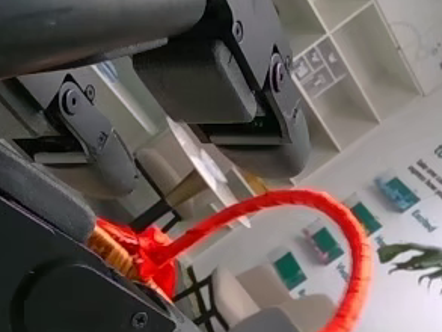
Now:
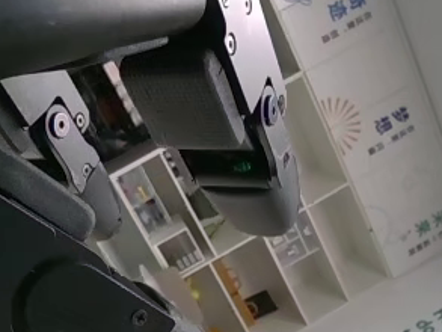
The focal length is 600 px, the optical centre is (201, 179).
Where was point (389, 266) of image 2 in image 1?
[420, 83]
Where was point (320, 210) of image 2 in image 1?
[344, 34]
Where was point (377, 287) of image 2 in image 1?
[409, 106]
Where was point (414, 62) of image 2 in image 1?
out of view
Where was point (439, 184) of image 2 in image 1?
out of view
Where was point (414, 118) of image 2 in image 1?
out of view
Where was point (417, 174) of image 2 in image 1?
out of view
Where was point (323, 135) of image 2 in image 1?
out of view
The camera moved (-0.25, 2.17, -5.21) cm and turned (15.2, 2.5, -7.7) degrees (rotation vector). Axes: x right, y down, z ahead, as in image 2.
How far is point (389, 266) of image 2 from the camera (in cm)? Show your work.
In image 1: (420, 83)
Lens distortion: small
With the camera's turn undone = (420, 83) rotated by (-15.2, -2.5, 7.7) degrees = (391, 271)
Shift in y = 271 − 266 = 5 px, too small to triangulate
Depth ≈ 410.4 cm
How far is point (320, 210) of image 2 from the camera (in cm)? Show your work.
In image 1: (344, 34)
Lens distortion: small
With the camera's turn undone = (344, 34) rotated by (-15.2, -2.5, 7.7) degrees = (320, 214)
Shift in y = 214 − 210 = 4 px, too small to triangulate
Depth ≈ 416.4 cm
